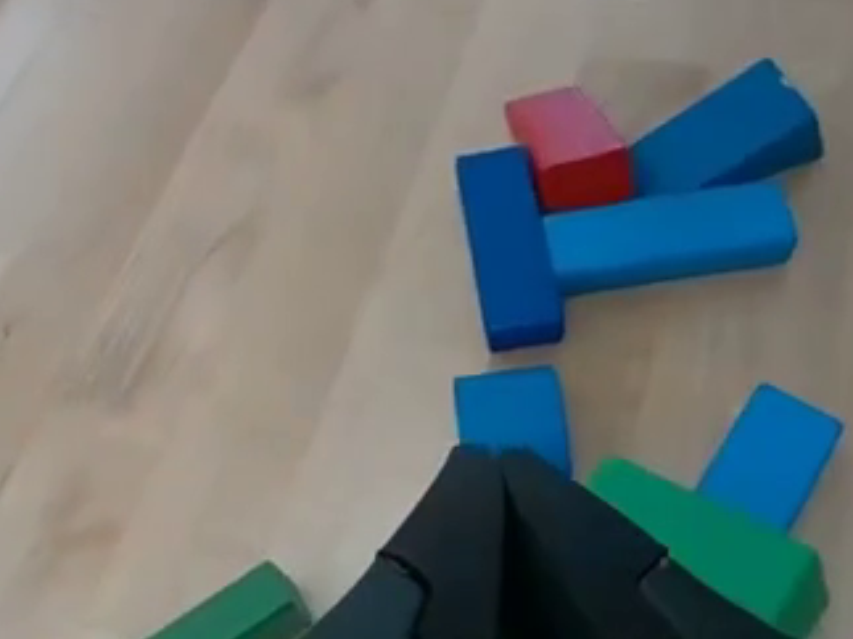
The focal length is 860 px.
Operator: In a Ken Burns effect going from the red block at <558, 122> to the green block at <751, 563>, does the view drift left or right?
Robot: right
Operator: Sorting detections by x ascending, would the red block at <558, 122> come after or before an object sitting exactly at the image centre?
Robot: after
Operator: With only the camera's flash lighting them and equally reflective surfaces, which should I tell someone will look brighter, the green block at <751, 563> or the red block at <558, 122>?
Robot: the green block
